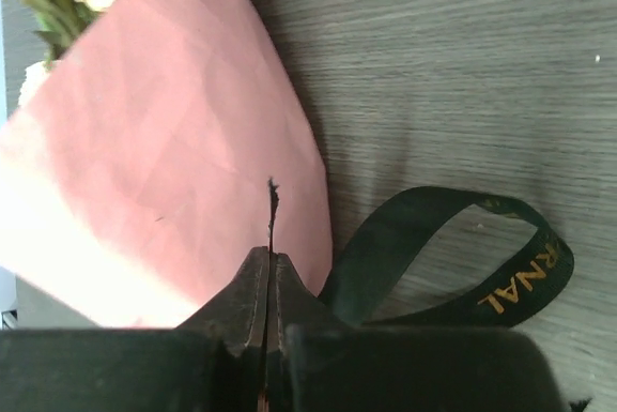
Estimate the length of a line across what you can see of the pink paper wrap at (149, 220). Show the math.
Physical size ≈ 13.9 cm
Opposite edges: (74, 308), (282, 68)
Apparent size = √((282 − 74)² + (308 − 68)²) = 318 px
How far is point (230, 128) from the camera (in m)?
0.169
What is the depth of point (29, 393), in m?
0.031
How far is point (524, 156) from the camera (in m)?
0.158
